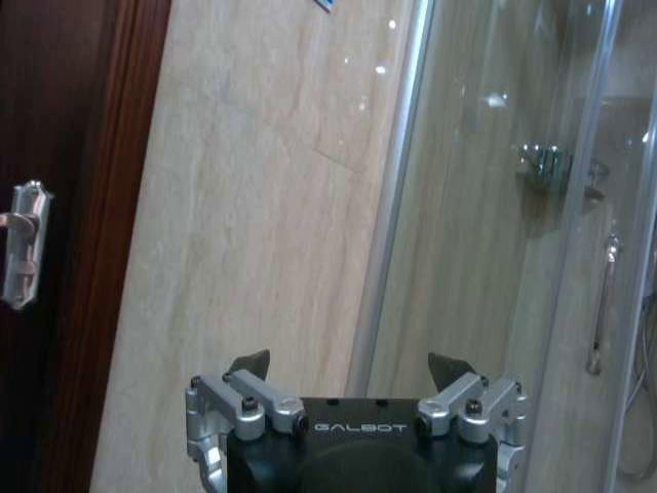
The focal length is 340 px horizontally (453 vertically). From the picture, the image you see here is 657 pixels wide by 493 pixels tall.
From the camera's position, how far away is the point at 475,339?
2.046 ft

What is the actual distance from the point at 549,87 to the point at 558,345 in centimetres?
34.1

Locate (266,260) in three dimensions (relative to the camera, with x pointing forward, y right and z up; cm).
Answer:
(64.7, -13.5, -1.8)

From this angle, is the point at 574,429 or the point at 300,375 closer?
the point at 574,429

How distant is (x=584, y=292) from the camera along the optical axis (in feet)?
1.70

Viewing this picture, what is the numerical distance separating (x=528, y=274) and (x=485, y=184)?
15.8 centimetres

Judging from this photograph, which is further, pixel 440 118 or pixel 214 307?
pixel 440 118

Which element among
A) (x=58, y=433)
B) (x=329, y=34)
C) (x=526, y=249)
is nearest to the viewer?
(x=58, y=433)

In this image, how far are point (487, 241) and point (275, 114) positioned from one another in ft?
1.45

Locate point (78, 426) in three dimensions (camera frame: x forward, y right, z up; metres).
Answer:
(0.473, -0.371, -0.193)

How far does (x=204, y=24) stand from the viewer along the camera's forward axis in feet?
1.78

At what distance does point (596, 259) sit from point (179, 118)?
67.6 centimetres

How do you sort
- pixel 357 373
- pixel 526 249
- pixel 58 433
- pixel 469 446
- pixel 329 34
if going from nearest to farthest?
1. pixel 469 446
2. pixel 58 433
3. pixel 526 249
4. pixel 329 34
5. pixel 357 373

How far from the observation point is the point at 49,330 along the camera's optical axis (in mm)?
520

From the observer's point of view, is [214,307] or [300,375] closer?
[214,307]

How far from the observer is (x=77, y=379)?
1.540 ft

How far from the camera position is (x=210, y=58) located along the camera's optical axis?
55.5cm

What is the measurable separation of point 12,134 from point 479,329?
30.93 inches

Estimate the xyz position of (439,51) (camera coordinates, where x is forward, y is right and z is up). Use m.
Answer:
(0.800, 0.248, 0.352)

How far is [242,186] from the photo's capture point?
1.989 feet

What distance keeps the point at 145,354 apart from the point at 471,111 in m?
0.71

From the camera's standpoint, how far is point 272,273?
0.66m

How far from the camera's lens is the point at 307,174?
689 millimetres
